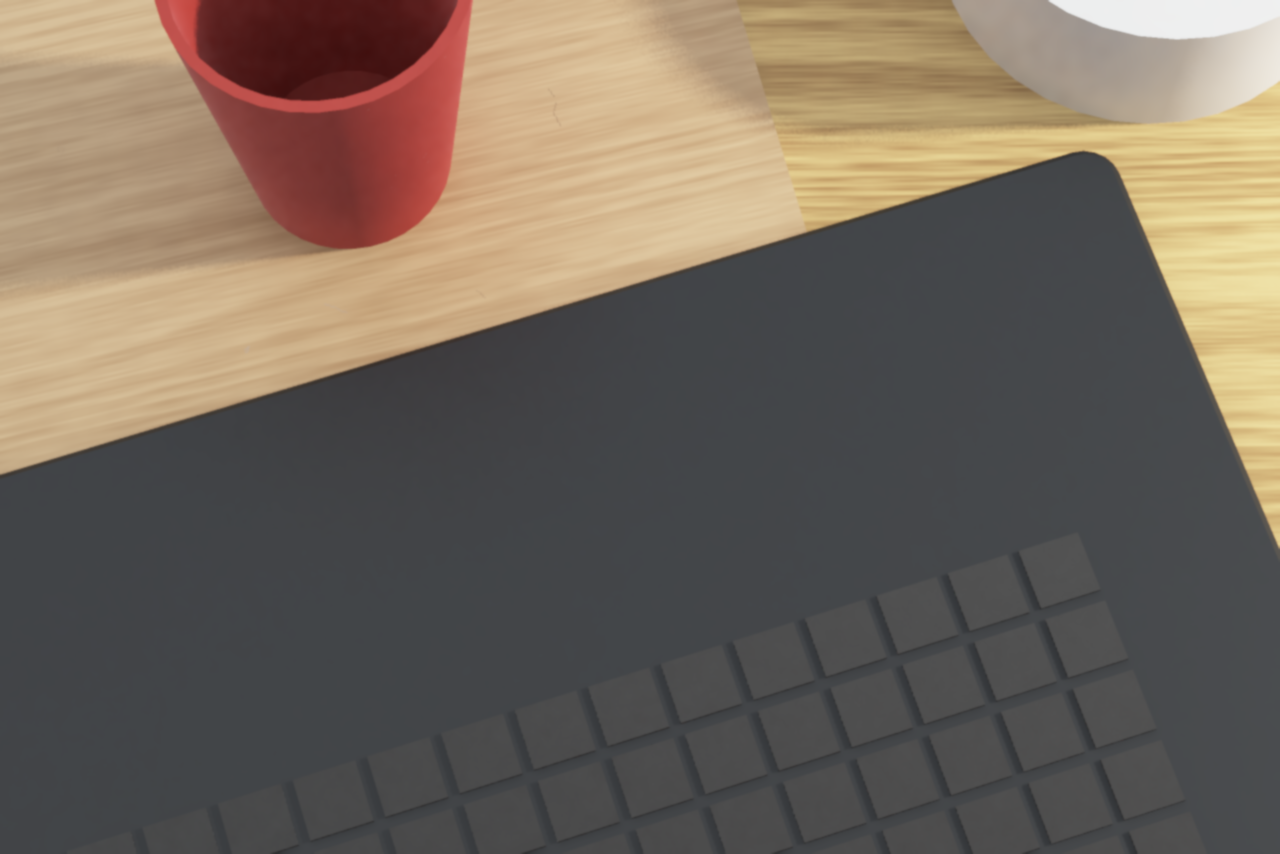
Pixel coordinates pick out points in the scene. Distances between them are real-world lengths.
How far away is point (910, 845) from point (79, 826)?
20.3 centimetres

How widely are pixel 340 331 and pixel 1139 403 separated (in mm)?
209

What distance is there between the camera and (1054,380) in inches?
31.79

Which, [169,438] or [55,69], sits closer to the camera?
[169,438]

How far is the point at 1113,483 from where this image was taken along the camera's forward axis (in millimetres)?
797

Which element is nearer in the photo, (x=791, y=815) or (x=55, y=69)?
(x=791, y=815)

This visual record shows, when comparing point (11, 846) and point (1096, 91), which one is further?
point (1096, 91)

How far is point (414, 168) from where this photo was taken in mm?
795

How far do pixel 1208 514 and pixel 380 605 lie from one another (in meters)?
0.211

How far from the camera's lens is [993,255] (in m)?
0.820

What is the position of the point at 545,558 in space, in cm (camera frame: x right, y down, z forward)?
(-2.4, 3.3, 79.0)

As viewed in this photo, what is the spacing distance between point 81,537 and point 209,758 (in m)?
0.067

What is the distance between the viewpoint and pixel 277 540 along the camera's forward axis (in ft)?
2.597

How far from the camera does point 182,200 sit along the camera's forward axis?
839 mm

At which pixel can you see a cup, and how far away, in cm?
(340, 145), 75.8 cm

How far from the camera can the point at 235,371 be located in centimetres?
82.1

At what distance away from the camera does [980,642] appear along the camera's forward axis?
0.781 meters

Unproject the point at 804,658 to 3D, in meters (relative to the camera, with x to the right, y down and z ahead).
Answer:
(0.041, 0.058, 0.779)
